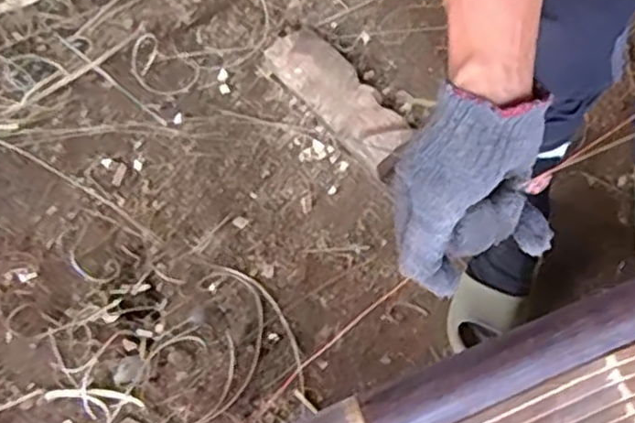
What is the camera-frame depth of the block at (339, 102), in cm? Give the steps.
Edge pixels: (279, 36), (392, 152)
Actual size across the view ≈ 27.5 cm
Size in pixels = √((392 - 279)² + (152 - 36)²) = 162 px
Focal length ≈ 720 px
Depth = focal length × actual size / size in pixels = 720 × 27.5 / 162 = 122.2 cm
